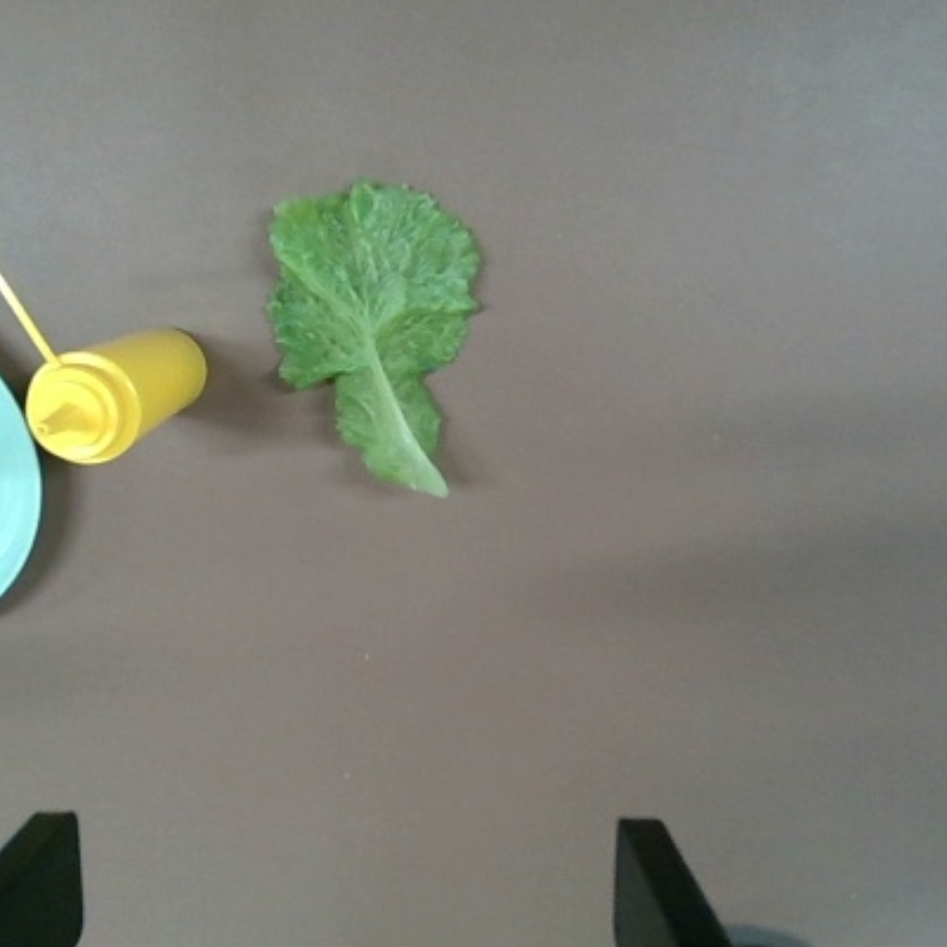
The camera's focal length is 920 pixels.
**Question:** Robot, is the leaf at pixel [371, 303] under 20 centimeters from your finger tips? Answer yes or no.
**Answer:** no

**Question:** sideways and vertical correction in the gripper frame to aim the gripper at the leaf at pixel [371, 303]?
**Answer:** 1.0 centimeters left, 13.0 centimeters up

